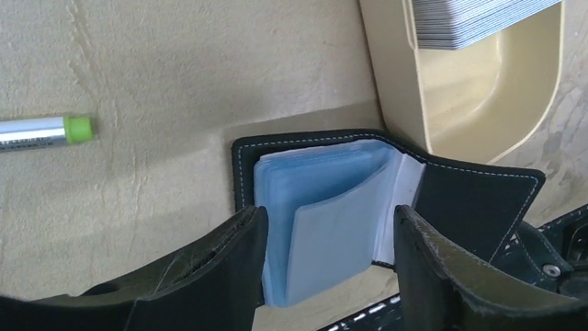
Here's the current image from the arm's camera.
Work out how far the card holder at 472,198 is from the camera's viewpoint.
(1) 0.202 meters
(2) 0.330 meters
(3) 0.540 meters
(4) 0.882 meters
(1) 0.202 meters
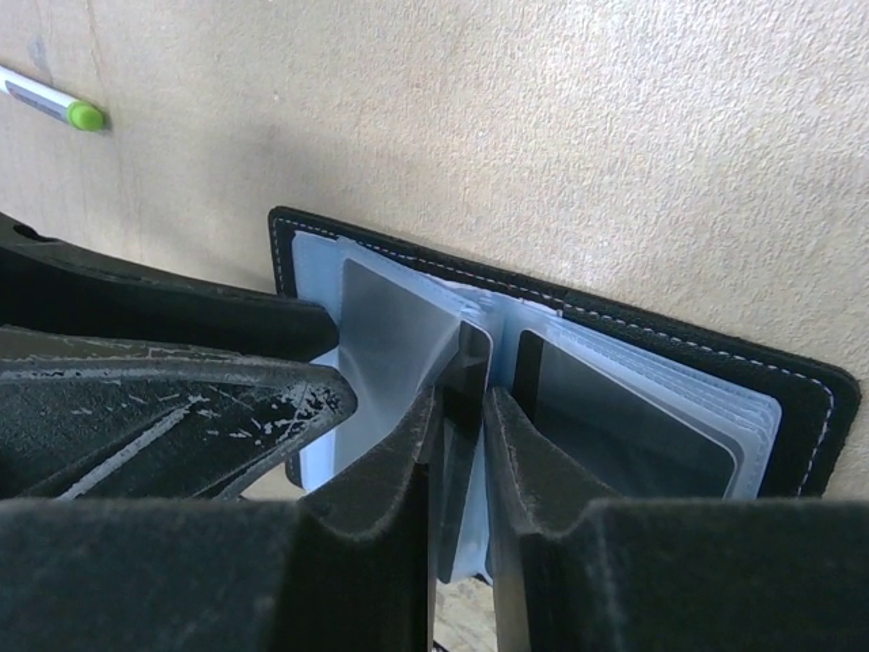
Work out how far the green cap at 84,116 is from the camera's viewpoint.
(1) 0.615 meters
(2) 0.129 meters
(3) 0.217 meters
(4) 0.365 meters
(3) 0.217 meters
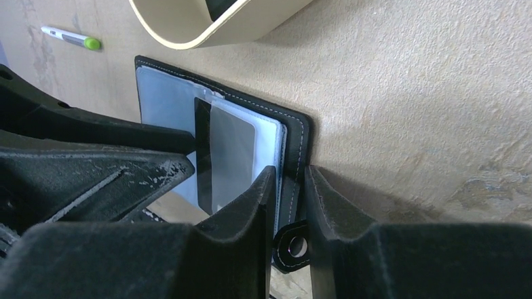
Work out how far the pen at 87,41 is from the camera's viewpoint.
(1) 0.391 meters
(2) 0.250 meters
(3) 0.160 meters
(2) 0.250 meters
